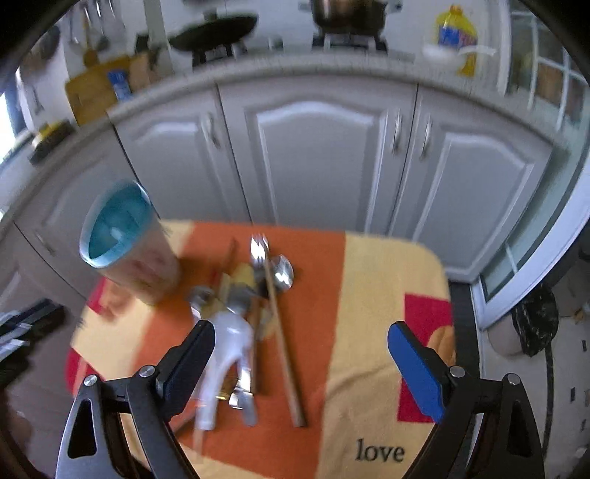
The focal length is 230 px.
Work out how far point x=257, y=193 is from the camera's viewpoint. Give it in cm.
65
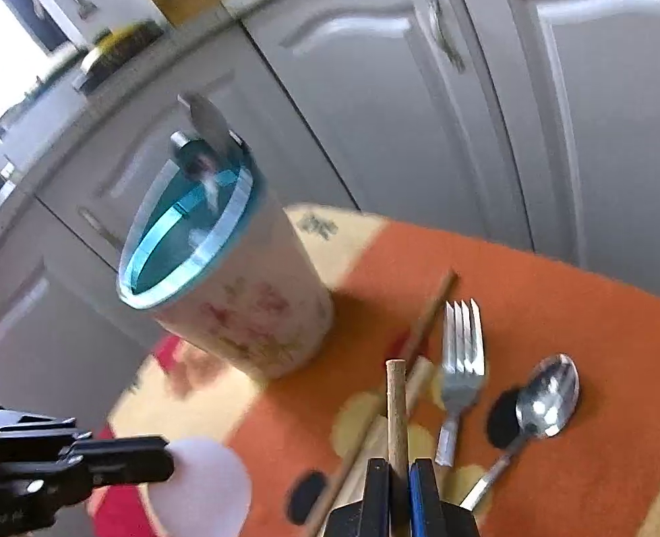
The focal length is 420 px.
Work out how far point x=274, y=152 is from the camera's viewpoint. Give it in cm.
83
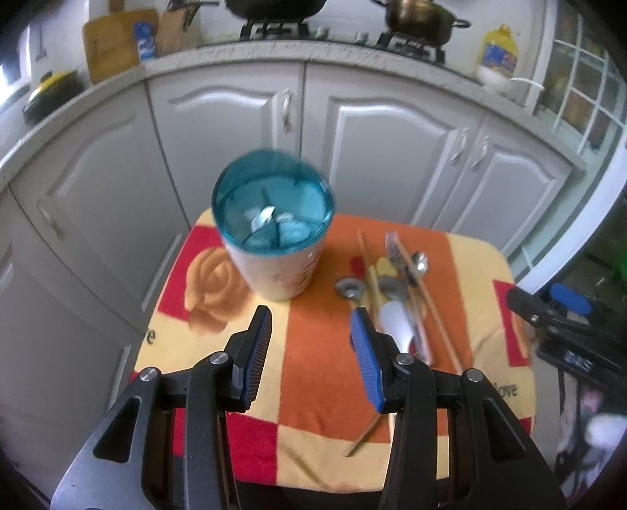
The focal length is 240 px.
Work out how far point x=285, y=210 is from the camera's viewpoint. Give it in cm.
29
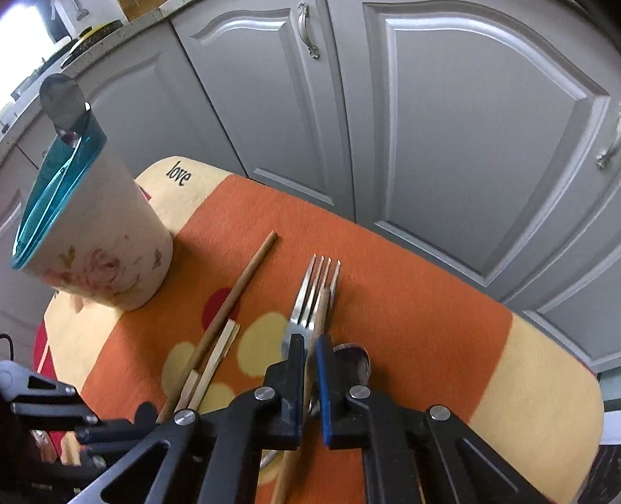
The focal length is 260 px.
Work out how far point x=122, y=254 is from the camera's viewpoint. Give it in cm.
14
